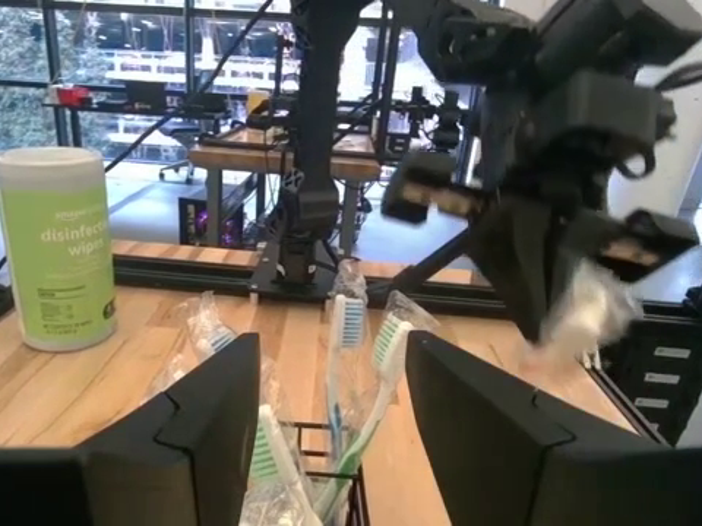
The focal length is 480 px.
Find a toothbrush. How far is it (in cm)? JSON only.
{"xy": [271, 460], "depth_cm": 25.2}
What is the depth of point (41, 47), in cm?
428.5
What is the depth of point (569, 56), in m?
0.288
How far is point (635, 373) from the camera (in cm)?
67.2
